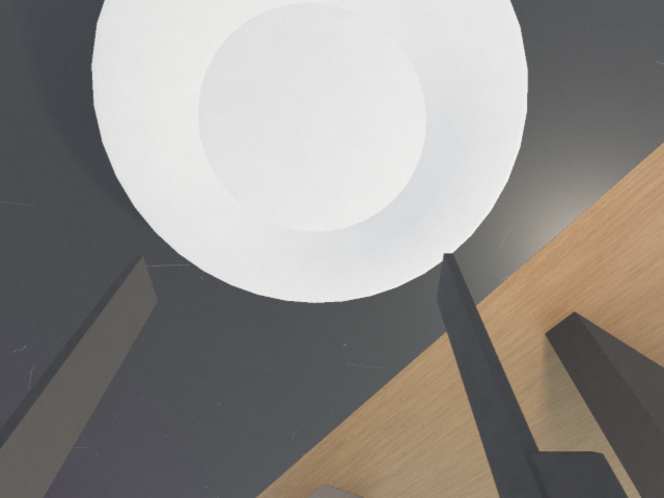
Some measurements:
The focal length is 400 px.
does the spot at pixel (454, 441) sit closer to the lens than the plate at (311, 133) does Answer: No.
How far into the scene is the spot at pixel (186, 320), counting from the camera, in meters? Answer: 0.326 m.
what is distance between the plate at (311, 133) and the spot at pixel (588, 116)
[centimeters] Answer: 16.2 cm.
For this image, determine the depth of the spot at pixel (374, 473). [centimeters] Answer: 167.7 cm.
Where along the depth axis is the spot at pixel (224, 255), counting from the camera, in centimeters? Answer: 27.1 cm.
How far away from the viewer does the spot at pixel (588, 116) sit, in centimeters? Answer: 23.3 cm.
